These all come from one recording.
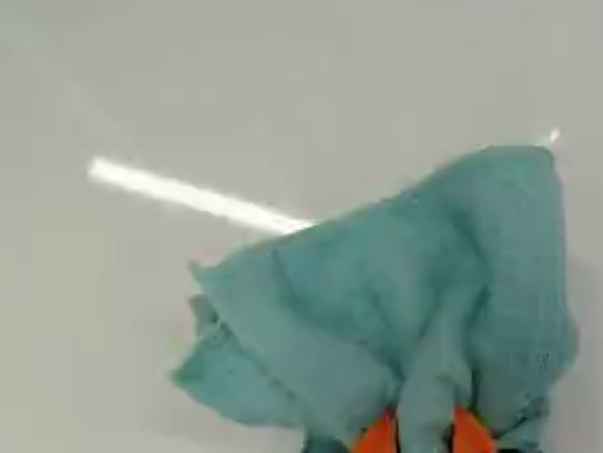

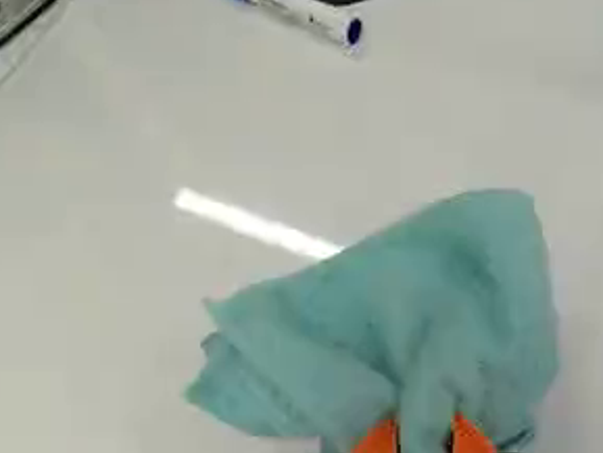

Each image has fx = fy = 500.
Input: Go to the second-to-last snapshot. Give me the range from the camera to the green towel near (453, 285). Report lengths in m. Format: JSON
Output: {"estimate_m": 0.16}
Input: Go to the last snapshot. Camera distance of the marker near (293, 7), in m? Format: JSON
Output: {"estimate_m": 0.40}
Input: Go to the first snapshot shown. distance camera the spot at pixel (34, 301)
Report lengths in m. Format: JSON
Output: {"estimate_m": 0.27}
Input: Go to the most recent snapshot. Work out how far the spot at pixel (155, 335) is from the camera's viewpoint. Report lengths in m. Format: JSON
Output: {"estimate_m": 0.30}
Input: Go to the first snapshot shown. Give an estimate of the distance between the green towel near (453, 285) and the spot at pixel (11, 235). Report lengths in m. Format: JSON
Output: {"estimate_m": 0.24}
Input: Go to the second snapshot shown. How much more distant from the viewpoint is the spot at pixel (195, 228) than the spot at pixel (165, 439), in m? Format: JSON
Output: {"estimate_m": 0.07}
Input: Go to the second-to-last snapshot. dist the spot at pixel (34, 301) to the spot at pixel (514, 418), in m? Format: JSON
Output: {"estimate_m": 0.23}
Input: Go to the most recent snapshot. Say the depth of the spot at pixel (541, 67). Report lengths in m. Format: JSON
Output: {"estimate_m": 0.33}
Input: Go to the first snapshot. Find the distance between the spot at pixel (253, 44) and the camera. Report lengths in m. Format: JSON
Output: {"estimate_m": 0.32}
